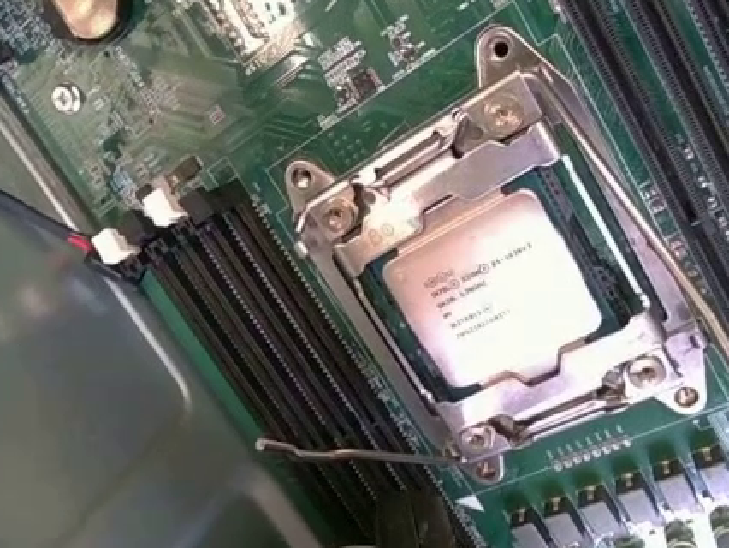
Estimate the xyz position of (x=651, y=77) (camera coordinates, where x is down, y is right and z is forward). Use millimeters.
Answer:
(-41, 60, 144)

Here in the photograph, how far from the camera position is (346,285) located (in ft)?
0.584

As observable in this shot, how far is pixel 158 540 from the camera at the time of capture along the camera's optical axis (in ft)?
0.545

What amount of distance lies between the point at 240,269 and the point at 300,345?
0.087 feet

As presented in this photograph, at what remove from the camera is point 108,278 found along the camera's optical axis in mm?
192

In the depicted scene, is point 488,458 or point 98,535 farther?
point 488,458

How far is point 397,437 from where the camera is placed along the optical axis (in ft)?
0.623

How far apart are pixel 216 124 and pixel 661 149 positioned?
0.352 ft

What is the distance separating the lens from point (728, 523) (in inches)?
6.81

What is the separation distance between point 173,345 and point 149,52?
3.22 inches

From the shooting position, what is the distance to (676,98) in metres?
0.144

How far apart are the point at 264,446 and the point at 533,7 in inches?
5.51

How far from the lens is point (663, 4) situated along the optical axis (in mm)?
139

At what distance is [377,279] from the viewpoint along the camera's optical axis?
0.570ft

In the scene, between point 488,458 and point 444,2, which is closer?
point 444,2

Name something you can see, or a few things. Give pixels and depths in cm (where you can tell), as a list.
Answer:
- socket (505, 113): 15.1 cm
- motherboard (327, 11): 16.1 cm
- thin lever wire (344, 452)

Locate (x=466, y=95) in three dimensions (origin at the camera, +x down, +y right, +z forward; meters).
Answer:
(-0.041, 0.023, 0.158)

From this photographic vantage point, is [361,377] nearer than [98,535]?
No
